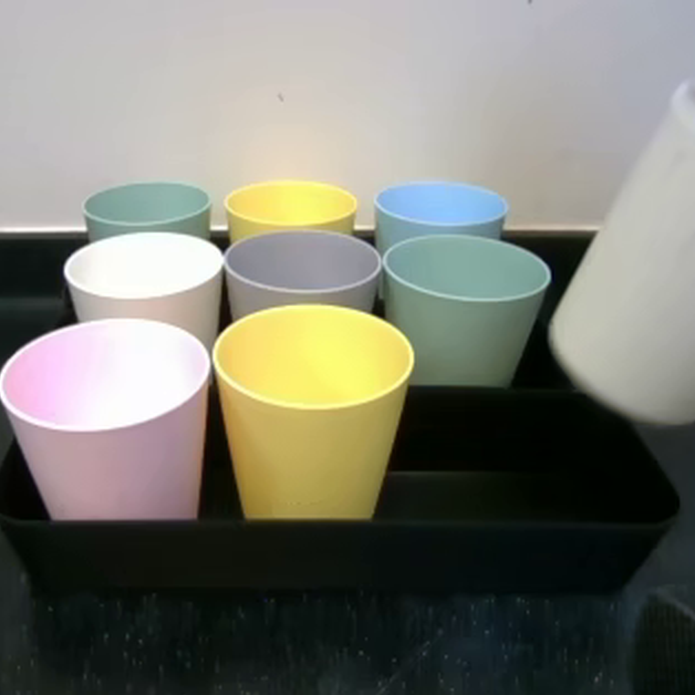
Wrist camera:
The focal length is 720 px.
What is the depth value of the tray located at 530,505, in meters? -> about 0.322 m
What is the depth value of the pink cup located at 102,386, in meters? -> about 0.286 m
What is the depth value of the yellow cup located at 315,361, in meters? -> about 0.295 m
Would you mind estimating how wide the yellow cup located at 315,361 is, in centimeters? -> about 6.1 cm
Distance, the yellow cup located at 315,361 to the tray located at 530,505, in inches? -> about 4.7 in
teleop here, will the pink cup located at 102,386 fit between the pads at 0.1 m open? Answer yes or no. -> yes
